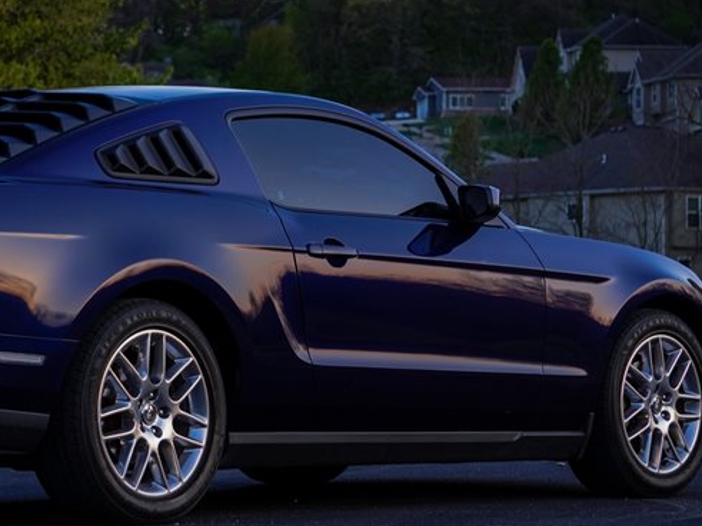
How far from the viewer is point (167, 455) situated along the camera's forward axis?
7.30 meters

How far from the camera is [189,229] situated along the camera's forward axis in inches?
290

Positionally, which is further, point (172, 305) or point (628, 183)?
point (628, 183)

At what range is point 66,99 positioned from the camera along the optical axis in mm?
7736

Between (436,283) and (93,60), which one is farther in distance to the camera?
(93,60)

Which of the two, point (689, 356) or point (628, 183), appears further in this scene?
point (628, 183)

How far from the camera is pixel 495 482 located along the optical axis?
9.92 meters

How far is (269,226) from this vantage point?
25.3 ft

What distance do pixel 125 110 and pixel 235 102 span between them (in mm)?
571

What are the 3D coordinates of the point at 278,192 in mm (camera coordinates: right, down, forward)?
(-269, -261, 7974)

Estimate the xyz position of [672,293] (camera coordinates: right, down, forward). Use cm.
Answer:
(137, 13, 931)

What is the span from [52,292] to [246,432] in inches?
42.0

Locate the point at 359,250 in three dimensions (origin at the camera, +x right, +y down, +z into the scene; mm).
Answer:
(31, -45, 7990)

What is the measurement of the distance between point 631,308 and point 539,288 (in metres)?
0.57

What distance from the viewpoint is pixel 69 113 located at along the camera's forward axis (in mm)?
7537

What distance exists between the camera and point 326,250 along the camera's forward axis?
7.85 meters

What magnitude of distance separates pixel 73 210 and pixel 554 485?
3493 millimetres

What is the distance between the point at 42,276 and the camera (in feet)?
22.5

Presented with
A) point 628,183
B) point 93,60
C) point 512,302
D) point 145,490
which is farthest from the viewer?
point 628,183

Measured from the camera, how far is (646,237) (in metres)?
79.5

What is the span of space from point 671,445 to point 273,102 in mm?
2377

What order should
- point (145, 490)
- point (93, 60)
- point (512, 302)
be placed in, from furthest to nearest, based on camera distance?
point (93, 60)
point (512, 302)
point (145, 490)

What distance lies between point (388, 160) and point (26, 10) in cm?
4340
